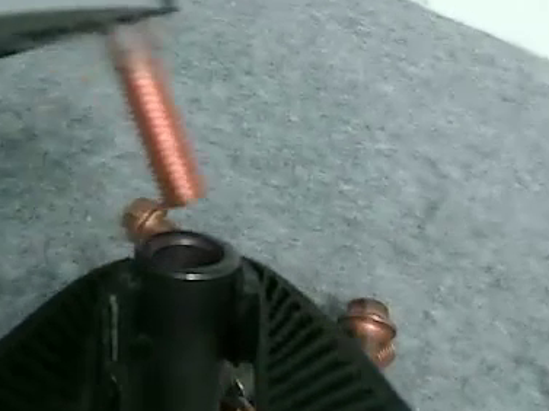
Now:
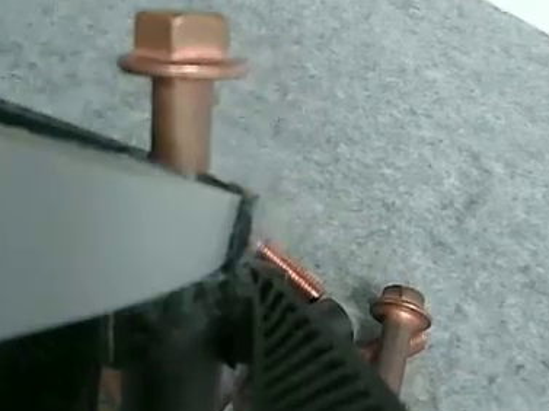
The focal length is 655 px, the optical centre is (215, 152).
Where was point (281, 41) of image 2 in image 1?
[232, 73]
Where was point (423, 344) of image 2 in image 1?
[393, 354]
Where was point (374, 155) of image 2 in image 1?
[332, 173]
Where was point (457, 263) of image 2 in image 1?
[422, 269]
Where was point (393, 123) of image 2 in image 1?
[349, 139]
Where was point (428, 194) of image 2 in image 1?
[388, 205]
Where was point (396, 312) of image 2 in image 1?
[362, 325]
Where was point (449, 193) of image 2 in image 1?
[407, 201]
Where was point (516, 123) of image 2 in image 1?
[468, 125]
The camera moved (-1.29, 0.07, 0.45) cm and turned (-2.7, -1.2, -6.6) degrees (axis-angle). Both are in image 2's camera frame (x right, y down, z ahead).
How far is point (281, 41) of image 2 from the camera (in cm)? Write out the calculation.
Match in image 1: (232, 73)
Lens distortion: small
With the camera's turn undone = (232, 73) rotated by (2.7, 1.2, 6.6) degrees = (257, 45)
Parallax in x = 257 - 281 = -24 px
Pixels from centre = 257 - 215 = 42 px
Depth = (focal length * move right - pixels from centre * move ahead) / parallax = (655 * (-1.29) - 42 * 0.45) / (-24) = (-844.95 - 18.9) / (-24) = -863.85 / (-24) = 36.0 cm
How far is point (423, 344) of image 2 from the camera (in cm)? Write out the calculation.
Match in image 1: (393, 354)
Lens distortion: small
With the camera's turn undone = (393, 354) rotated by (2.7, 1.2, 6.6) degrees = (383, 341)
Parallax in x = 383 - 423 = -40 px
Pixels from centre = 383 - 215 = 168 px
Depth = (focal length * move right - pixels from centre * move ahead) / parallax = (655 * (-1.29) - 168 * 0.45) / (-40) = (-844.95 - 75.6) / (-40) = -920.55 / (-40) = 23.0 cm
